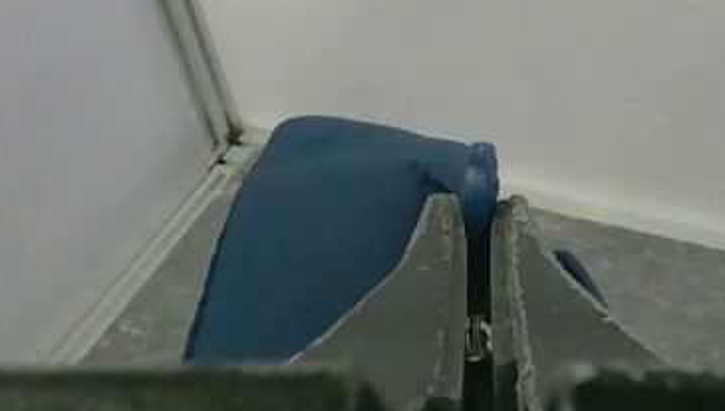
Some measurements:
[request] For this image, determine the depth of the point at (279, 199). (in metres) Leave out the unit.
[reply] 0.179
[request] For this image, determine the depth of the point at (527, 74). (in metres) Leave out the unit.
[reply] 0.724
[request] For this image, determine the depth of the point at (509, 48). (in metres) Leave out the unit.
[reply] 0.715
[request] For this image, determine the depth of the point at (78, 8). (in metres) Leave out the unit.
[reply] 0.768
[request] For this image, determine the depth of the point at (565, 330). (in metres) Leave out the unit.
[reply] 0.086
